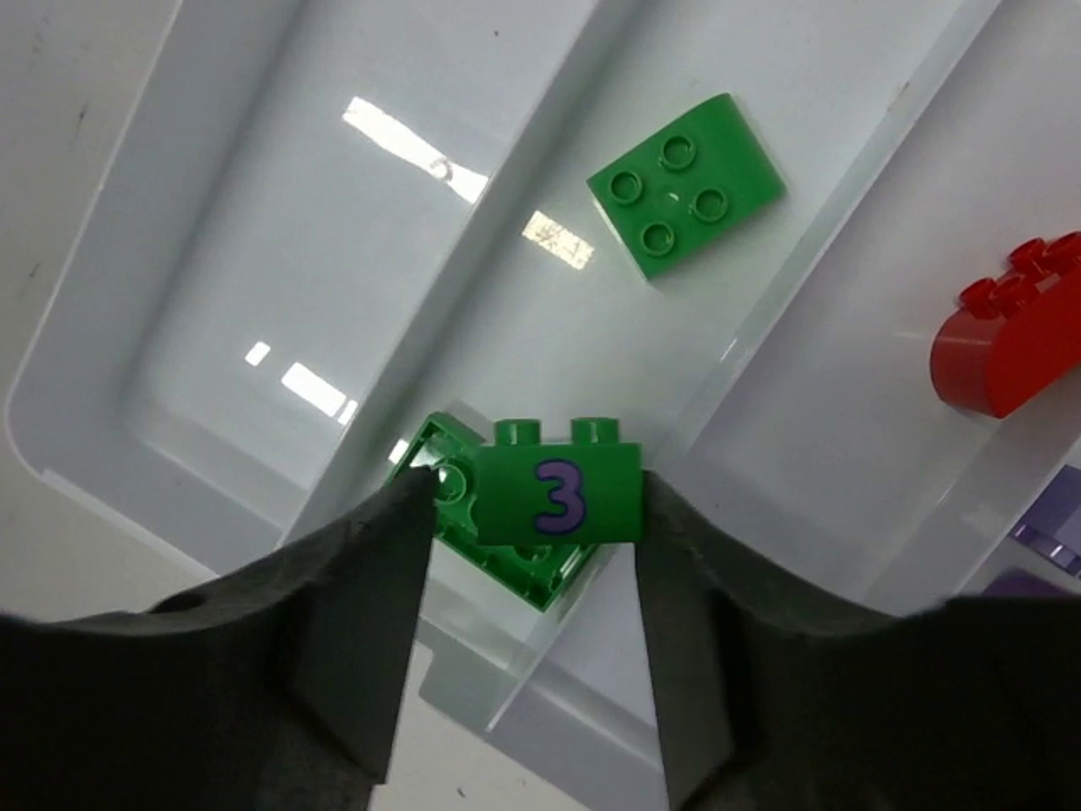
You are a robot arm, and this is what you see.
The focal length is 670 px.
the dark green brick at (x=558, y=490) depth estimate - 13 centimetres
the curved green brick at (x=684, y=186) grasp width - 3 centimetres
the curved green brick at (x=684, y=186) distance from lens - 18 centimetres
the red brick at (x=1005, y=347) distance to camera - 16 centimetres
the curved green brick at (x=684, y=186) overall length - 5 centimetres
